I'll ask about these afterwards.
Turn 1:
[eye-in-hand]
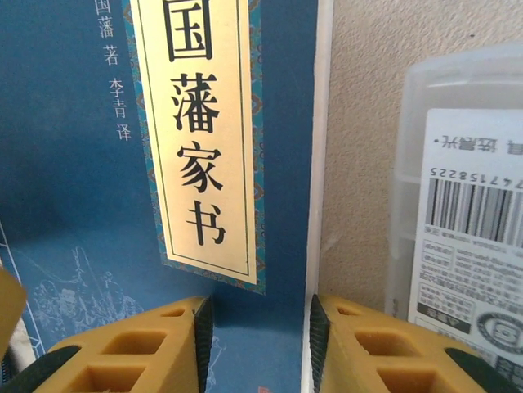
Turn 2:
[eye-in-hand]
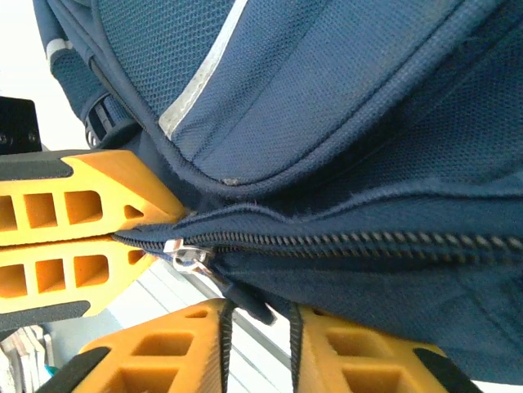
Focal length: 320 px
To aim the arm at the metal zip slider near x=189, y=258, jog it 2.3 centimetres left and 1.3 centimetres up.
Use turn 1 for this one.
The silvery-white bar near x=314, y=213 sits 3.8 centimetres from the gripper's fingertips.
